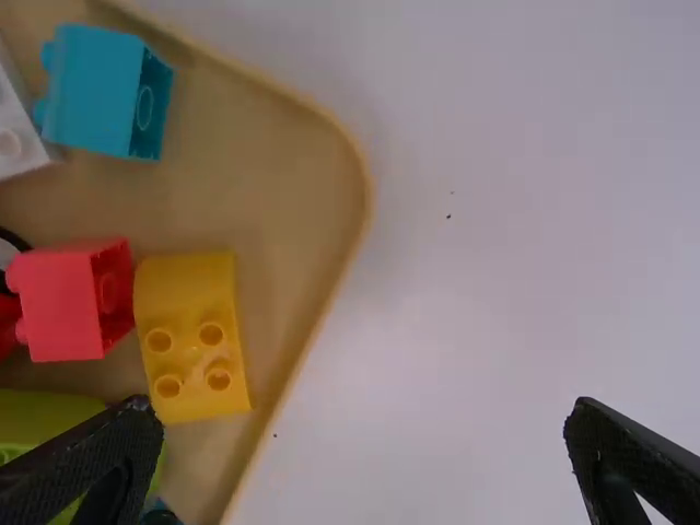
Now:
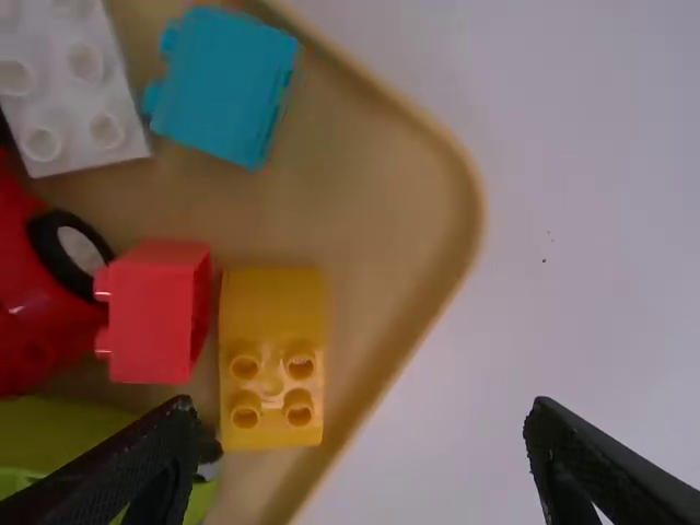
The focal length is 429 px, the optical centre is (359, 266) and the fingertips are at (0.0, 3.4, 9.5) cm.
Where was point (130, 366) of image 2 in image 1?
[47, 348]
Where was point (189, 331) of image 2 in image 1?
[97, 313]
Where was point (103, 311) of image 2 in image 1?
[18, 301]
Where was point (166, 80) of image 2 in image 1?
[50, 92]
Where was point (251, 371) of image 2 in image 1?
[165, 344]
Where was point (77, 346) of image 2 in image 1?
[7, 336]
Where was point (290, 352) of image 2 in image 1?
[202, 324]
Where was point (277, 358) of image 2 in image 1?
[191, 331]
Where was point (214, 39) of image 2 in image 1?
[78, 49]
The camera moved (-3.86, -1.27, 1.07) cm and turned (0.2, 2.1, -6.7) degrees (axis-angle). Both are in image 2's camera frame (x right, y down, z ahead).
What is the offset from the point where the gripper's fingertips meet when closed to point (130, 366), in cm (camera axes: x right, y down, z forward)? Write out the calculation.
Same point in image 1: (47, 348)
Lens distortion: small
Corrected for the turn = (47, 348) rotated by (-0.2, -2.1, 6.7) degrees = (14, 313)
Shift in x = 14 - 130 = -116 px
Pixels from centre = 14 - 359 = -345 px
Depth = (focal length * move right - pixels from centre * move ahead) / shift = (429 * (-3.86) - (-345) * 1.07) / (-116) = (-1655.94 - (-369.15)) / (-116) = -1286.79 / (-116) = 11.1 cm
Right of the camera = (x - centre x) * depth / focal length = (130 - 359) * 11.1 / 429 = -5.9 cm
Down from the camera = (y - centre y) * depth / focal length = (366 - 266) * 11.1 / 429 = 2.6 cm
From the fingertips = (right, down, depth) - fingertips = (-5.9, 2.6, 11.1) - (0.0, 3.4, 9.5) = (-5.9, -0.8, 1.6) cm
Is that point where the fingertips would close? no
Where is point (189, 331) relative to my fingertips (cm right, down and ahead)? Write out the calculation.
Same point in image 1: (97, 313)
Lens distortion: small
Corrected for the turn = (97, 313) rotated by (-0.2, -2.1, 6.7) degrees = (71, 283)
Shift in x = 71 - 189 = -118 px
Pixels from centre = 71 - 359 = -288 px
Depth = (focal length * move right - pixels from centre * move ahead) / shift = (429 * (-3.86) - (-288) * 1.07) / (-118) = (-1655.94 - (-308.16)) / (-118) = -1347.78 / (-118) = 11.4 cm
Right of the camera = (x - centre x) * depth / focal length = (189 - 359) * 11.4 / 429 = -4.5 cm
Down from the camera = (y - centre y) * depth / focal length = (331 - 266) * 11.4 / 429 = 1.7 cm
From the fingertips = (right, down, depth) - fingertips = (-4.5, 1.7, 11.4) - (0.0, 3.4, 9.5) = (-4.5, -1.7, 1.9) cm
Is that point where the fingertips would close? no
